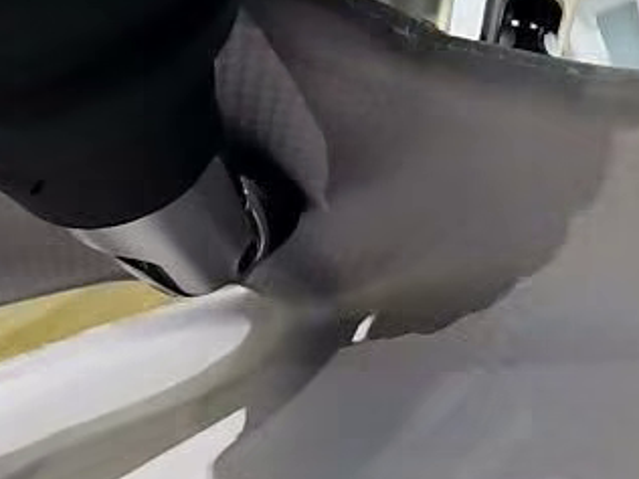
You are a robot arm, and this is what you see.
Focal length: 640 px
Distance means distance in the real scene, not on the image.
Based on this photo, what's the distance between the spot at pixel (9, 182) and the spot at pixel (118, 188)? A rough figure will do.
1 centimetre
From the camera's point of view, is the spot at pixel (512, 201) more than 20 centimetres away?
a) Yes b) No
b)
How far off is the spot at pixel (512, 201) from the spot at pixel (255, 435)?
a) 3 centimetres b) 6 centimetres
b)
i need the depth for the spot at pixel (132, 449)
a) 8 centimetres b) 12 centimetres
b)
